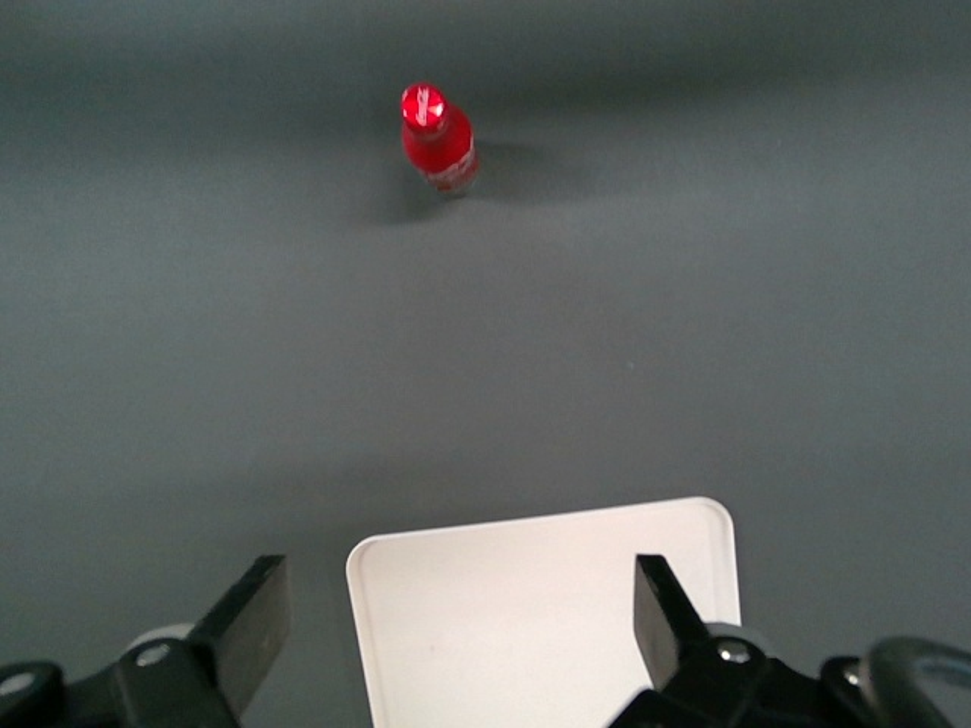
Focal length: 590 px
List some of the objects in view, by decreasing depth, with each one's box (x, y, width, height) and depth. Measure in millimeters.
white plastic tray: [347, 499, 393, 229]; 581 mm
red bottle: [401, 83, 77, 111]; 389 mm

